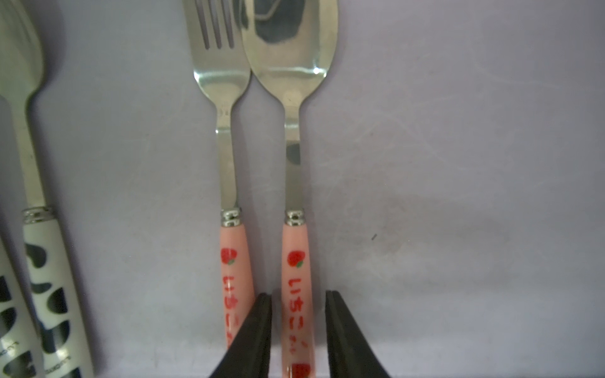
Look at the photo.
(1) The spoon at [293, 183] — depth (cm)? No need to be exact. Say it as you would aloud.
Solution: Nine centimetres
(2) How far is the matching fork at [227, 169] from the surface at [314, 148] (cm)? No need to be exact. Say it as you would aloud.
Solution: Four centimetres
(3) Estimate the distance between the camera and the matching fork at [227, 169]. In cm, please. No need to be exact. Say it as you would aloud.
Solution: Nine centimetres
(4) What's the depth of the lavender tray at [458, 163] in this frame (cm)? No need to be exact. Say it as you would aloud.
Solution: Nine centimetres
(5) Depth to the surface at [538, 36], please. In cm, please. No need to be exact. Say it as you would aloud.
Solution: Eight centimetres
